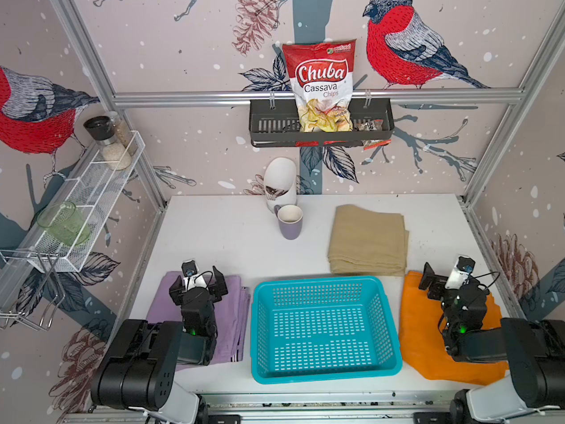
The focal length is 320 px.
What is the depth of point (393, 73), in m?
0.936
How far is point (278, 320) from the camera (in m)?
0.931
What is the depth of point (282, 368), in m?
0.847
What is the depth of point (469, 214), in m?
1.236
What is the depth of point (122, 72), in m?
0.911
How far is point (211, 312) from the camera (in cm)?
75.1
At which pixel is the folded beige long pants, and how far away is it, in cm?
(363, 242), 108.1 cm
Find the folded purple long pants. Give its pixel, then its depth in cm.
(233, 311), 91.5 cm
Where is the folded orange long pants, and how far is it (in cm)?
(423, 343), 86.1 cm
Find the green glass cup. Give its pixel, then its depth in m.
(62, 219), 0.723 m
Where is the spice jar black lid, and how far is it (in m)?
(100, 127), 0.801 m
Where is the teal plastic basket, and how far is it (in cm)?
(319, 328), 91.1 cm
